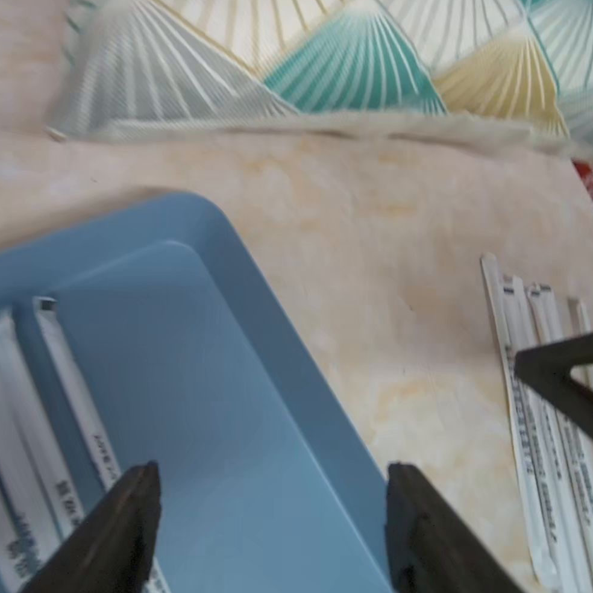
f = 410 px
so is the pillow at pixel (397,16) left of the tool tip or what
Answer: no
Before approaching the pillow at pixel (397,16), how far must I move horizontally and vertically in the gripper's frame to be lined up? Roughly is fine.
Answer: right: 3in, then up: 4in
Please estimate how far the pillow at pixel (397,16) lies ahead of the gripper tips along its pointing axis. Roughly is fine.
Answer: about 8in
